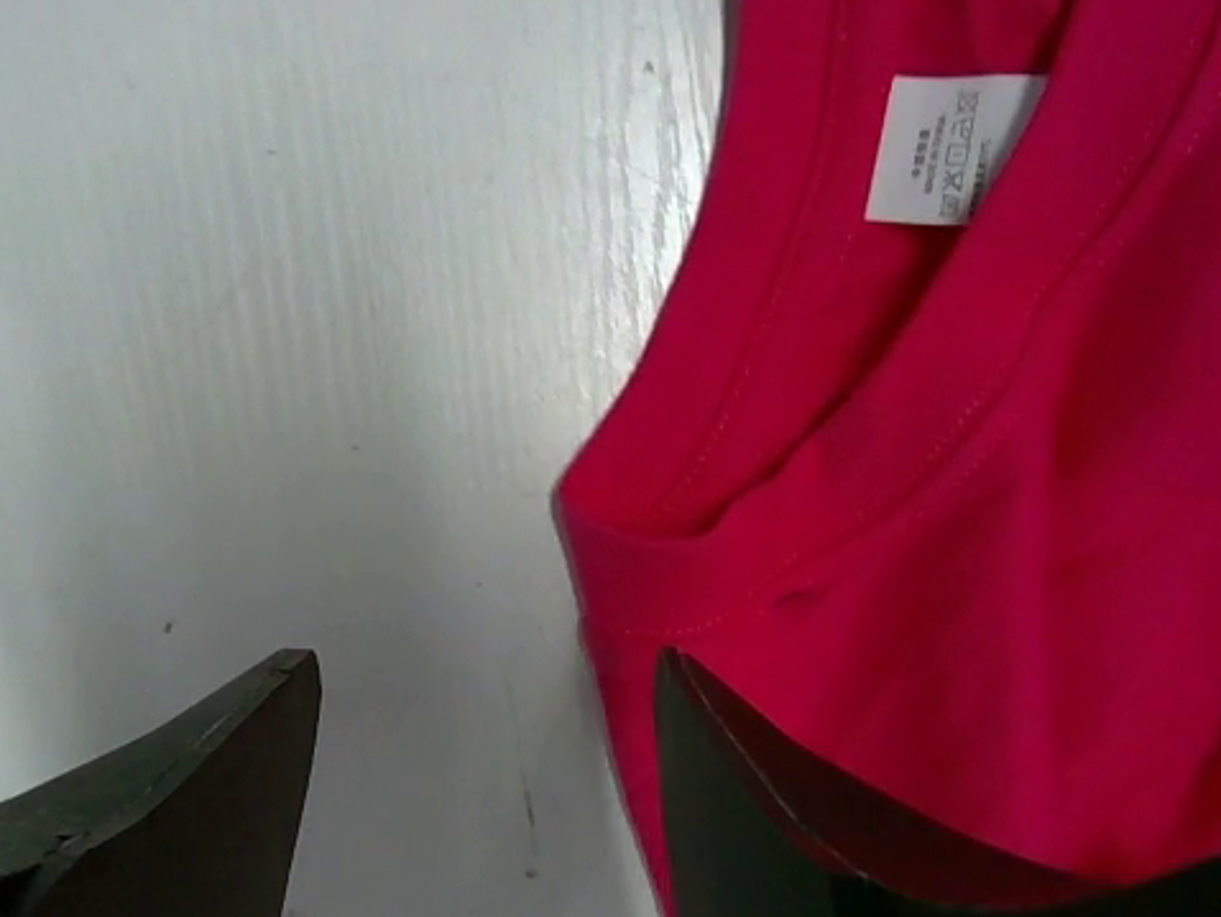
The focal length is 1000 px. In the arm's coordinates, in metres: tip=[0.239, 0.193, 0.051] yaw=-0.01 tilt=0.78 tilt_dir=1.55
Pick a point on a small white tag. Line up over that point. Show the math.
Small white tag: pixel (951, 131)
Where the gripper would land: (488, 629)
Error right in the image ≈ 0.080 m
Error up in the image ≈ 0.090 m
Image right, in the arm's axes = (cos(yaw), sin(yaw)) = (cos(-0.01), sin(-0.01)) = (1.000, -0.010)
Image up, in the arm's axes = (-sin(yaw), cos(yaw)) = (0.010, 1.000)
Move = error right × image right + error up × image up = 0.080 × (1.000, -0.010) + 0.090 × (0.010, 1.000) = (0.081, 0.089) m
New position = tip + move = (0.239, 0.193) + (0.081, 0.089) = (0.320, 0.282) m
Distance to move = √(0.081² + 0.089²) = 0.120 m
Lined up before the move (within 0.02 m)? 0.120 ≥ 0.02, so no
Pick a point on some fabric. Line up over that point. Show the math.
Fabric: pixel (974, 494)
Where the gripper would land: (488, 629)
Error right in the image ≈ 0.082 m
Error up in the image ≈ 0.027 m
Image right, in the arm's axes = (cos(yaw), sin(yaw)) = (cos(-0.01), sin(-0.01)) = (1.000, -0.010)
Image up, in the arm's axes = (-sin(yaw), cos(yaw)) = (0.010, 1.000)
Move = error right × image right + error up × image up = 0.082 × (1.000, -0.010) + 0.027 × (0.010, 1.000) = (0.082, 0.026) m
New position = tip + move = (0.239, 0.193) + (0.082, 0.026) = (0.321, 0.219) m
Distance to move = √(0.082² + 0.026²) = 0.086 m
Lined up before the move (within 0.02 m)? 0.086 ≥ 0.02, so no
